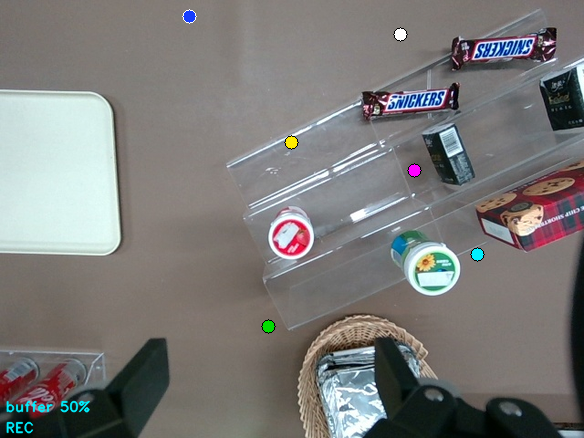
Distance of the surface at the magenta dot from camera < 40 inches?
Yep
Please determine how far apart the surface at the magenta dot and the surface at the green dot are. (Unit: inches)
13.8 inches
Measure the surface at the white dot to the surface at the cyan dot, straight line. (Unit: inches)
14.3 inches
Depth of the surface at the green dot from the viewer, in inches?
24.4 inches
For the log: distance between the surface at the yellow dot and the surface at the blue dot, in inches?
9.2 inches
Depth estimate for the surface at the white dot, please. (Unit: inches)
21.0 inches
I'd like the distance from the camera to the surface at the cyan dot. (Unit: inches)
23.2 inches
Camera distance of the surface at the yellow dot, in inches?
21.9 inches
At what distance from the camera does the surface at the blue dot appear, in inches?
21.0 inches
